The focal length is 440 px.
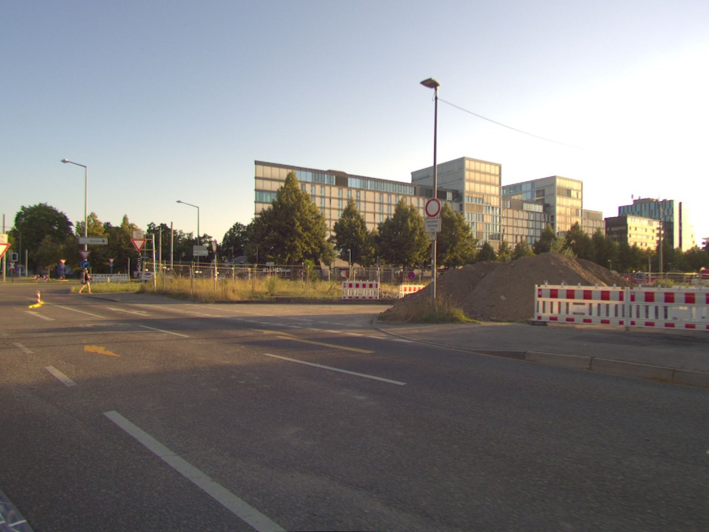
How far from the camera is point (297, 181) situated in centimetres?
6106

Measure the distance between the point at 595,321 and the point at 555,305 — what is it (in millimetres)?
2729

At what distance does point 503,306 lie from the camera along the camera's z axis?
49.4ft

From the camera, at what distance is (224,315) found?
1628cm

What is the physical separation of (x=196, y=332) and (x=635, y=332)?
10596mm

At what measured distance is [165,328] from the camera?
11.5 metres

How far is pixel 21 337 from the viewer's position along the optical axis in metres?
9.41

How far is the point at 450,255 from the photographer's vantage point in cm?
7360

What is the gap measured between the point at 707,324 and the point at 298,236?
46926mm

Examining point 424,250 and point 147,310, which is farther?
point 424,250

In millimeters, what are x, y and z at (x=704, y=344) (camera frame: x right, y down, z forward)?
(6492, 1408, 8573)

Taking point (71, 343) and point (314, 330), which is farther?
point (314, 330)

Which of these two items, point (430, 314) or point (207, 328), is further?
point (430, 314)

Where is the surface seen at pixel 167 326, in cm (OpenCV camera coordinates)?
(-519, 162, 1199)

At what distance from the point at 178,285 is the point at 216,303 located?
566cm

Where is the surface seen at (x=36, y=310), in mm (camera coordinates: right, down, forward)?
(-12427, 1684, 16645)

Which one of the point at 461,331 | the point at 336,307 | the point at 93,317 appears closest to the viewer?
the point at 461,331

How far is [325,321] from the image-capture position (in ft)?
48.8

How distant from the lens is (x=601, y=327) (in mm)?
12193

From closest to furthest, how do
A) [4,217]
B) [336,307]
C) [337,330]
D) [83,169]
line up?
[337,330] < [336,307] < [83,169] < [4,217]

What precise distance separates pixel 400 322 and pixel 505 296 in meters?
4.29

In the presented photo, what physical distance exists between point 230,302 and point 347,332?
12487 millimetres

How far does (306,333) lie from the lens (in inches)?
423
